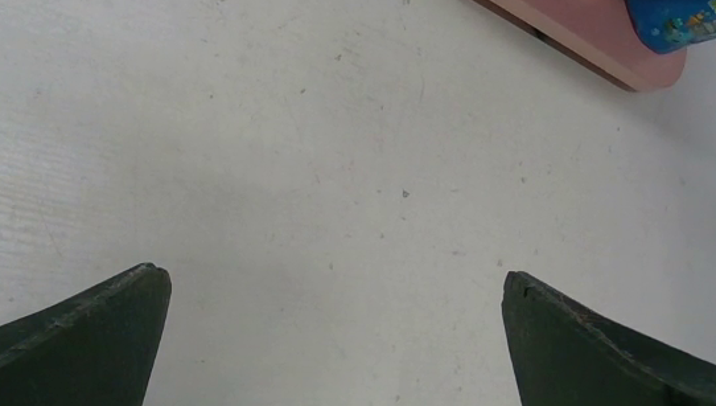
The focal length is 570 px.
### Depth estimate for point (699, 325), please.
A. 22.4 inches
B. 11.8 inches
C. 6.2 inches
A. 22.4 inches

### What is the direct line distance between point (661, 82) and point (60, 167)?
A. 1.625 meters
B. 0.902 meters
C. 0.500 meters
C. 0.500 meters

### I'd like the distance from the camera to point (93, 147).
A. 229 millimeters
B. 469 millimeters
A. 229 millimeters

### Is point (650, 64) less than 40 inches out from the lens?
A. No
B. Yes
B. Yes

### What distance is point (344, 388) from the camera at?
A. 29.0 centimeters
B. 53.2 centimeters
A. 29.0 centimeters

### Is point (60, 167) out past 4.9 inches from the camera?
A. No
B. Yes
B. Yes

